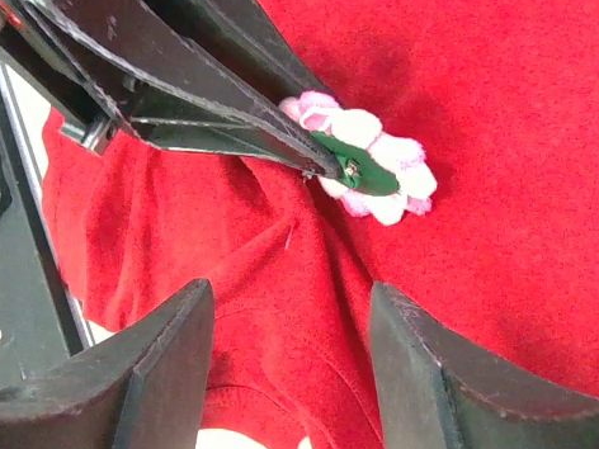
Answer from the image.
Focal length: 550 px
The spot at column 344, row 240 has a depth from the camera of 239 mm.
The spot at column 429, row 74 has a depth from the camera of 219 mm.
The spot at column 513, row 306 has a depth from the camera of 194 mm.
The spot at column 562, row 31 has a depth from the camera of 189 mm.
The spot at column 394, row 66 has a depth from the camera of 229 mm.
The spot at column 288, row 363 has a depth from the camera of 229 mm.
